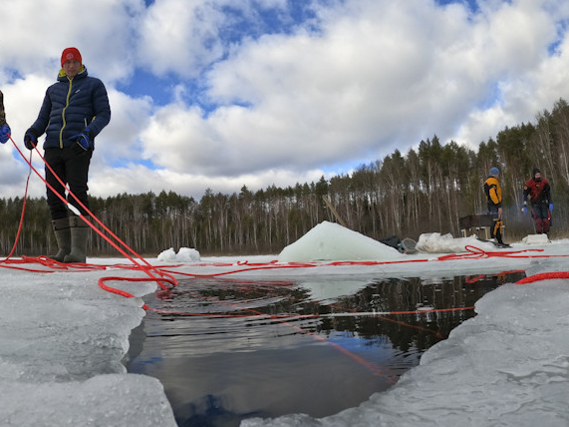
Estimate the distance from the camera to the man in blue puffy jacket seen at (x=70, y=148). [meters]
3.97
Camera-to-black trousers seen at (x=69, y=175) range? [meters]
3.96
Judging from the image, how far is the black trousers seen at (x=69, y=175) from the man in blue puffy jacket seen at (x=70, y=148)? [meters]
0.22
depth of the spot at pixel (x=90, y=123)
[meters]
4.15
